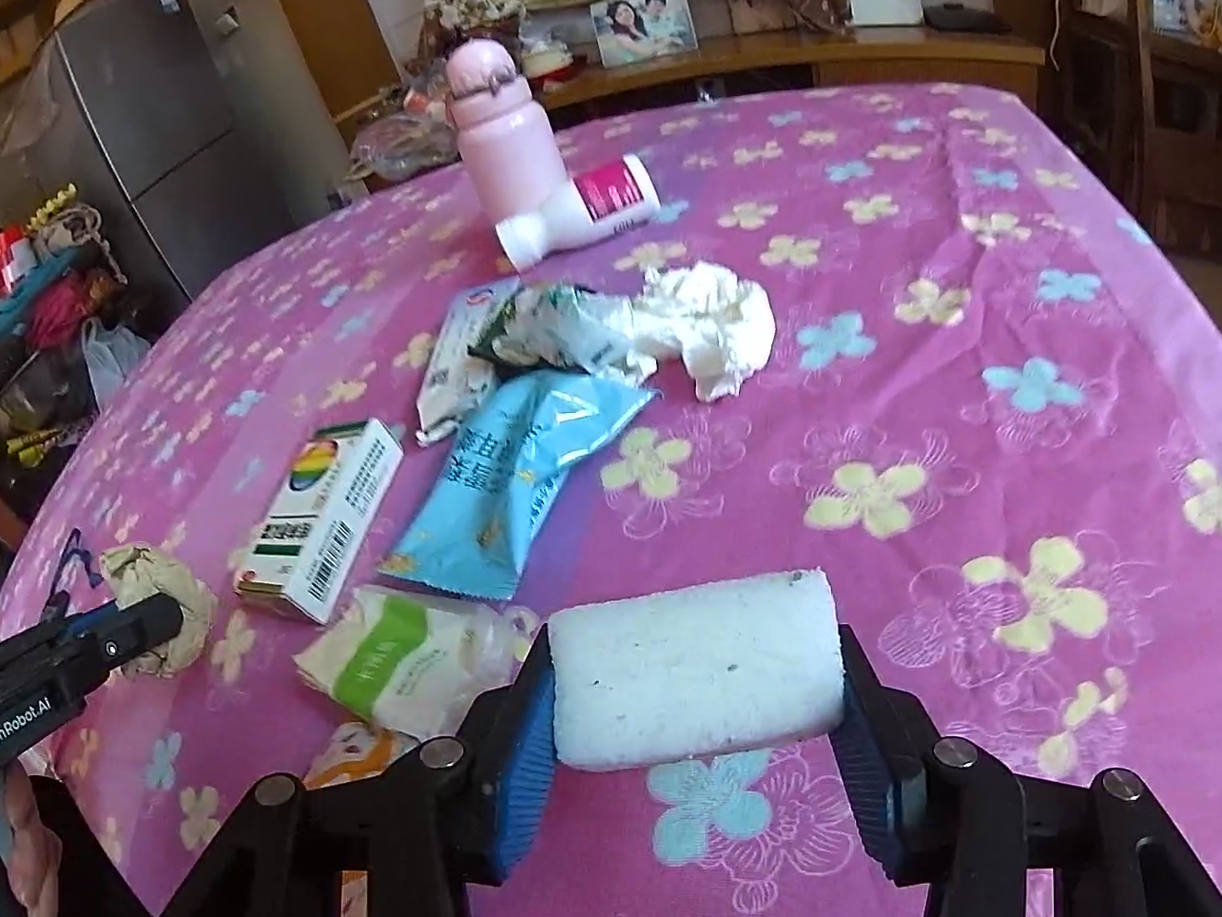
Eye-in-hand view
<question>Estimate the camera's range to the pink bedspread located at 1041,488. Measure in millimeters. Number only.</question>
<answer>183</answer>
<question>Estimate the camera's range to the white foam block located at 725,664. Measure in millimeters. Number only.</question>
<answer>98</answer>
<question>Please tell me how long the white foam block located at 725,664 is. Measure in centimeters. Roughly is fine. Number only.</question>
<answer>5</answer>
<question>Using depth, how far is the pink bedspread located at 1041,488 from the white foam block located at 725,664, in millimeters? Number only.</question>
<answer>151</answer>
